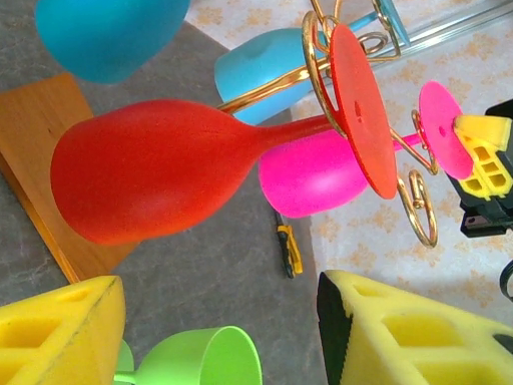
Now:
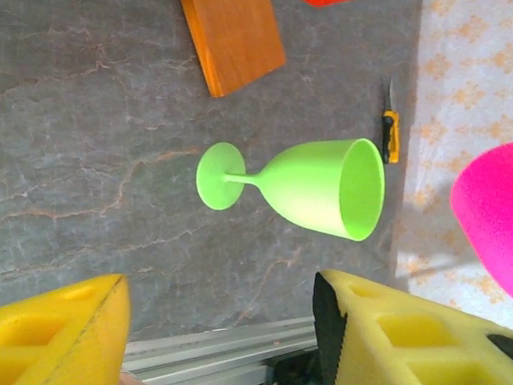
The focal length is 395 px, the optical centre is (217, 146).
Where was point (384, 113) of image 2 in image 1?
[277, 228]
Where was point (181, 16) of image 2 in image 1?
[27, 222]
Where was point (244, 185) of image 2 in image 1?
[135, 373]
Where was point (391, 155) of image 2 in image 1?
[294, 267]
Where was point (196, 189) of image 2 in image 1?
out of view
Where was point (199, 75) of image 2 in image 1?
[59, 275]
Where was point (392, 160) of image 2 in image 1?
[297, 272]
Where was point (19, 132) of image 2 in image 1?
out of view
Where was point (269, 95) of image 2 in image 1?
[146, 263]
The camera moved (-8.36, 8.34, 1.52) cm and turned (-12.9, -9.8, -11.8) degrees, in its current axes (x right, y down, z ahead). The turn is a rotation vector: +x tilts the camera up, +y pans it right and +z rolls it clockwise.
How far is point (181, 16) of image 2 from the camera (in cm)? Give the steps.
Same point in image 1: (27, 222)
Lens distortion: small
With the camera's turn undone = (27, 222) rotated by (12.9, 9.8, 11.8) degrees = (104, 100)
Parallax in y = 100 − 16 = 84 px
Pixels from centre = 100 − 146 = -46 px
Depth = (focal length × move down − pixels from centre × move ahead) ÷ parallax = (395 × 8.34 − (-46) × 1.52) ÷ 84 = (3294.3 − (-69.92)) ÷ 84 = 3364.22 ÷ 84 = 40.1 cm
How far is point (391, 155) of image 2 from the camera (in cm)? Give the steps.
Same point in image 1: (294, 267)
Lens distortion: small
With the camera's turn undone = (294, 267) rotated by (12.9, 9.8, 11.8) degrees = (344, 198)
Parallax in x = 344 − 391 = -47 px
Pixels from centre = 344 − 217 = 127 px
Depth = (focal length × move right − pixels from centre × move ahead) ÷ parallax = (395 × (-8.36) − 127 × 1.52) ÷ (-47) = (-3302.2 − 193.04) ÷ (-47) = -3495.24 ÷ (-47) = 74.4 cm
